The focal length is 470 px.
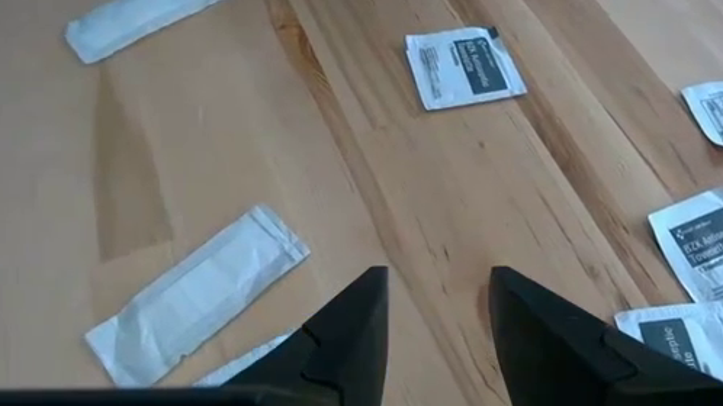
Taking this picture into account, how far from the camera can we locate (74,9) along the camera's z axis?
26.8cm

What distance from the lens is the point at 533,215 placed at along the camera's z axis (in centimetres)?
21.5

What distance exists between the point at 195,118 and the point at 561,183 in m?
0.182

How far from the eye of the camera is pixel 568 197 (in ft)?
0.719

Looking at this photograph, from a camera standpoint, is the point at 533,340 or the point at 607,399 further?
the point at 533,340

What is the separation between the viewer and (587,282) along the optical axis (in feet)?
0.660

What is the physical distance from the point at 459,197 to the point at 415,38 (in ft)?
0.325

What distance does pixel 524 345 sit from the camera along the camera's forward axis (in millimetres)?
80

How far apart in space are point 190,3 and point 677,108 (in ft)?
0.903

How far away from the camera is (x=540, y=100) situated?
0.243 m

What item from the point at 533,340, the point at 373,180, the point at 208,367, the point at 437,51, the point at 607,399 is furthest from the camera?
the point at 437,51

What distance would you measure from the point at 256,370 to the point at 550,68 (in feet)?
0.800

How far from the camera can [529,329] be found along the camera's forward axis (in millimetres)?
78

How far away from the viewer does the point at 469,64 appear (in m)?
0.252

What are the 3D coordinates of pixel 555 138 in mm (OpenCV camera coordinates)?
(99, -33, 233)

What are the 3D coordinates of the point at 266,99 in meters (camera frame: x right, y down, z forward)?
(-0.048, -0.053, 0.243)

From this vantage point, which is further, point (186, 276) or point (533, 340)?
point (186, 276)

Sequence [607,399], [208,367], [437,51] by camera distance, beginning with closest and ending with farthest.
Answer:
[607,399] < [208,367] < [437,51]

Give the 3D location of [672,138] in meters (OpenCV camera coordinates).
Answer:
(0.164, -0.034, 0.233)

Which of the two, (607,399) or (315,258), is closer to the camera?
(607,399)

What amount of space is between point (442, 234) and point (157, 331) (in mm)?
125

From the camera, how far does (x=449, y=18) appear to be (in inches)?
10.55

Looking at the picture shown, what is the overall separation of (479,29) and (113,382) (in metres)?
0.246
